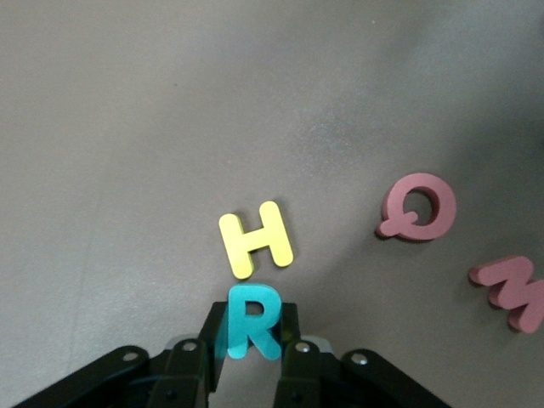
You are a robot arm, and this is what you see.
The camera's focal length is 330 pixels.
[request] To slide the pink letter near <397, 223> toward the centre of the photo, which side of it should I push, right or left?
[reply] right
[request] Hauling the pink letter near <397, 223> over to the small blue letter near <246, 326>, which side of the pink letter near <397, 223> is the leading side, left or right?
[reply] left
